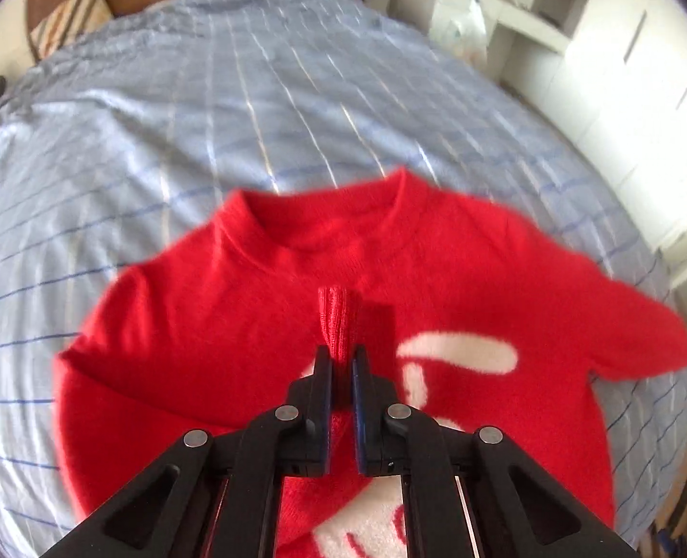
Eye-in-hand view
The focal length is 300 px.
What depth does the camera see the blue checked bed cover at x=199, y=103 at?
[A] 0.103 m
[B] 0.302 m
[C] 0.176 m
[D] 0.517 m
B

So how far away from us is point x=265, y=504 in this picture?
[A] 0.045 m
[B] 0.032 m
A

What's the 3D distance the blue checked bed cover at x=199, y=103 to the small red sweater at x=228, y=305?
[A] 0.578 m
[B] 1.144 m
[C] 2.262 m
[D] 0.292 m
D

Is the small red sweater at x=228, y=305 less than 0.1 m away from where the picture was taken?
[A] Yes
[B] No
B

